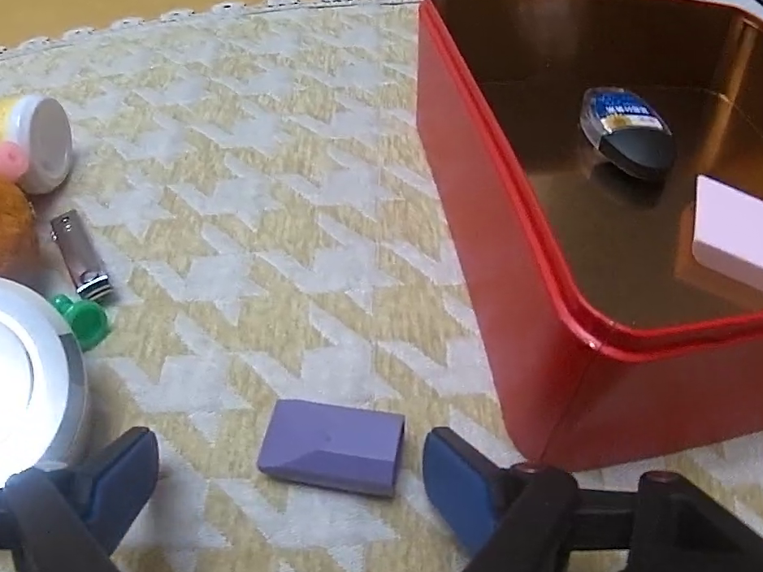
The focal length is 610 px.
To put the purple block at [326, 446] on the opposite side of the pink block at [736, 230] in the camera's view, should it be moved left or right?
right

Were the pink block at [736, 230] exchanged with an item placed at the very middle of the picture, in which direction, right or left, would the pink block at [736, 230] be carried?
left

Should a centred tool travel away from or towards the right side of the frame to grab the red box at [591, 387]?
towards

